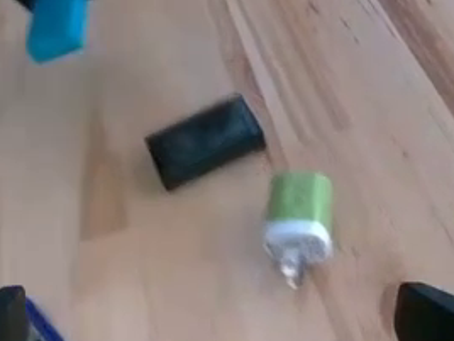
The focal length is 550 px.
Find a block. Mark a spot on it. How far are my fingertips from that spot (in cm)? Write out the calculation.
Where the fingertips would meet: at (225, 304), depth: about 10.9 cm
Block: at (56, 29), depth: about 34.4 cm
Ahead = object depth - fingertip depth = 34.4 - 10.9 = 23.5 cm
Right of the fingertips: about -8.3 cm
Down from the fingertips: about -13.2 cm
Straight-line distance = sqrt(ahead^2 + right^2 + down^2) = sqrt(23.5^2 + (-8.3)^2 + (-13.2)^2) = 28.2 cm
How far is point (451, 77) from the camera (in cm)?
30.0
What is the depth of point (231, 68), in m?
0.353
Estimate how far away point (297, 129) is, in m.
0.312
